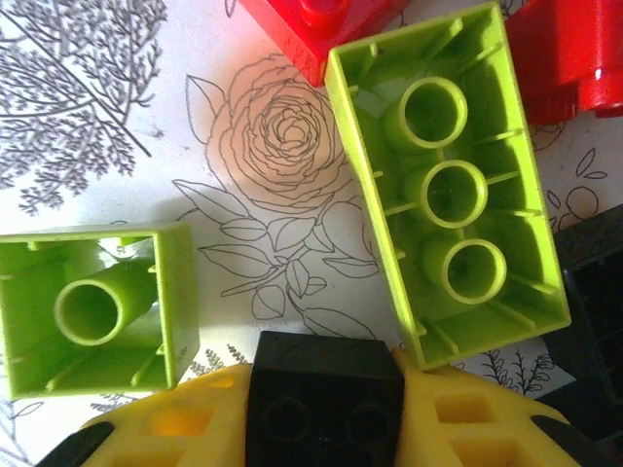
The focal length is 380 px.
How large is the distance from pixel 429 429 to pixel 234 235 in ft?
0.194

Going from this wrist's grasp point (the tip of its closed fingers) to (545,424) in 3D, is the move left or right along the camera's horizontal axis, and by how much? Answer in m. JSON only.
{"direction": "right", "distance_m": 0.036}

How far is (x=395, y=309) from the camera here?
0.088m

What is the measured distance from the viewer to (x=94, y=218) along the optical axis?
3.61 inches

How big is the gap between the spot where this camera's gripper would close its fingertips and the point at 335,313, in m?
0.016

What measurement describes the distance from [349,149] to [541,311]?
2.09 inches

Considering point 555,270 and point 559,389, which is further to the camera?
point 559,389

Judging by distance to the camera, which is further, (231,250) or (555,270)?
(231,250)

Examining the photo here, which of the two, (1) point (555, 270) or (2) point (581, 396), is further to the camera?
(2) point (581, 396)

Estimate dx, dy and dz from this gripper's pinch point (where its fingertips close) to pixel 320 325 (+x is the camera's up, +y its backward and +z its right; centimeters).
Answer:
(1.2, -0.3, 0.0)

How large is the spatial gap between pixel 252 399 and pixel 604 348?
0.235 ft

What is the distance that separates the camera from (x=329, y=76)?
76 millimetres

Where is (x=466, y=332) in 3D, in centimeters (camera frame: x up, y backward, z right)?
(-2.2, -8.3, 3.4)

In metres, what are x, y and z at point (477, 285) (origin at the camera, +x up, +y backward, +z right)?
(-0.011, -0.082, 0.035)

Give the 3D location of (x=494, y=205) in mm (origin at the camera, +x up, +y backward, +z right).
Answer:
(6, -87, 42)

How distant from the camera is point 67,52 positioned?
0.286 ft

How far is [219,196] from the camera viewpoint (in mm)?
92

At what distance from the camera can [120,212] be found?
0.092 metres

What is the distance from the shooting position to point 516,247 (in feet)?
0.274

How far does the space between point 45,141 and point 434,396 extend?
10.3cm

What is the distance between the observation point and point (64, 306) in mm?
73

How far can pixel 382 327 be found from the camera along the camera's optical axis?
97mm

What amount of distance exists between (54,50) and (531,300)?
0.121 m

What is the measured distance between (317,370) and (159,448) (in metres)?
0.031
